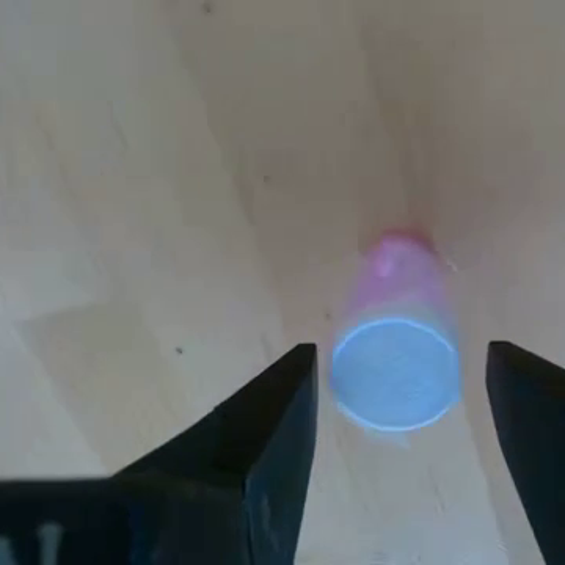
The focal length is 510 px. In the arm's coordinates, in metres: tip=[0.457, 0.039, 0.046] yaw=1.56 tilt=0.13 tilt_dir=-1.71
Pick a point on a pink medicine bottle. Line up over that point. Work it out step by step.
Pink medicine bottle: pixel (393, 353)
Going straight down, the gripper lands at: (406, 363)
Gap right in the picture ≈ -0.003 m
Gap up in the picture ≈ 0.005 m
Picture right, in the arm's axes = (cos(yaw), sin(yaw)) = (cos(1.56), sin(1.56)) = (0.011, 1.000)
Picture up, in the arm's axes = (-sin(yaw), cos(yaw)) = (-1.000, 0.011)
Move = gap right · picture right + gap up · picture up = -0.003 · (0.011, 1.000) + 0.005 · (-1.000, 0.011) = (-0.005, -0.003) m
Target = tip + move = (0.457, 0.039) + (-0.005, -0.003) = (0.452, 0.036) m
Distance to move = √((-0.005)² + (-0.003)²) = 0.006 m
Lined up before moving (within 0.02 m)? 0.006 < 0.02, so yes
